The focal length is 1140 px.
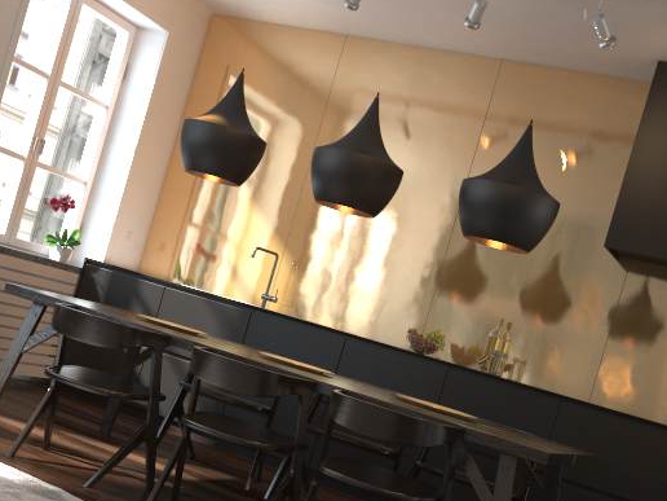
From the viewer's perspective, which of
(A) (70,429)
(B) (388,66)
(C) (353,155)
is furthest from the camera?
(B) (388,66)

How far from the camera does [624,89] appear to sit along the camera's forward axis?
23.0ft

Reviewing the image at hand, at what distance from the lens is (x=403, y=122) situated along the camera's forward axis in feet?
24.6

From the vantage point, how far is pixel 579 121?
279 inches

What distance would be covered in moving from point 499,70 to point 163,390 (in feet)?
9.45

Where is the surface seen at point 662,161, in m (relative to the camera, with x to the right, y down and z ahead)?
(1.76, -0.47, 6.41)

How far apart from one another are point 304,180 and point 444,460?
7.41 ft

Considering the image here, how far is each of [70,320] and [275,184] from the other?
3.34m

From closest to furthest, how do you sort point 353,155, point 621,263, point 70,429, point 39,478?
point 39,478
point 353,155
point 70,429
point 621,263

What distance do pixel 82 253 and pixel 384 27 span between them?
2.48 metres

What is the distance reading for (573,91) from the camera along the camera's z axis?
7133 mm

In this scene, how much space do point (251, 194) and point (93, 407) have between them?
183 centimetres

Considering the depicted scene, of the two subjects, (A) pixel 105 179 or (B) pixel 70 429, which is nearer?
(B) pixel 70 429

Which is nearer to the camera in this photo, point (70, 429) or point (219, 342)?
point (219, 342)

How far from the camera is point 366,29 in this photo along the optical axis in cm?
747

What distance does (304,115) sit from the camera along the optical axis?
775 centimetres

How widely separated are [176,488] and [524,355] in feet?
9.50

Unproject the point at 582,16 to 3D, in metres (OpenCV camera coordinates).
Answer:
(1.27, -1.20, 6.13)

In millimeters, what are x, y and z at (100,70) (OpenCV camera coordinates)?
(-11073, -8530, 53969)

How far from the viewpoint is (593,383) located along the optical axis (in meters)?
6.80

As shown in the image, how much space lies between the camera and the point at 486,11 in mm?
6459

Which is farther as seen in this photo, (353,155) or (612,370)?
(612,370)

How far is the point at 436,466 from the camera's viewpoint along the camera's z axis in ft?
17.6
